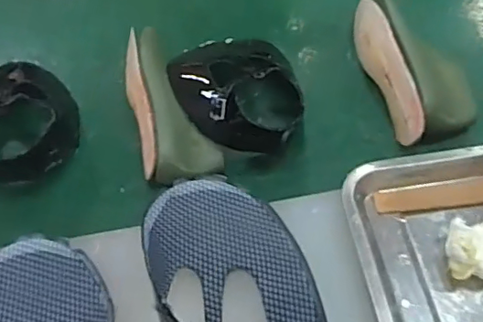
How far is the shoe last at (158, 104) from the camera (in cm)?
65.2
